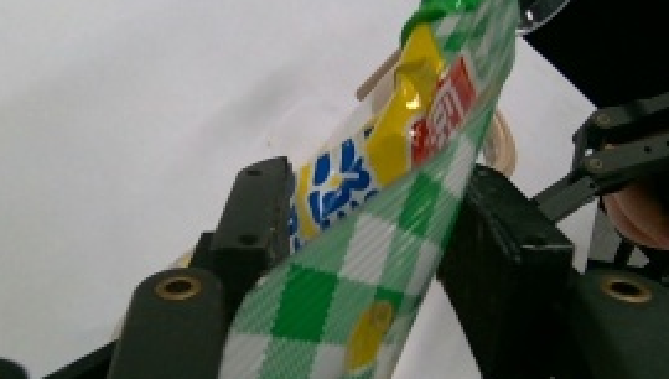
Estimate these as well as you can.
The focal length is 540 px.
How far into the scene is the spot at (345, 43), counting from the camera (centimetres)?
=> ~41.6 cm.
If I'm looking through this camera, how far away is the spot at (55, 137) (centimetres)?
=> ~25.1 cm.
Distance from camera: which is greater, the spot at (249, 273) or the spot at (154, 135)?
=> The spot at (154, 135).
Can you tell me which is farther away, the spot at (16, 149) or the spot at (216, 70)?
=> The spot at (216, 70).
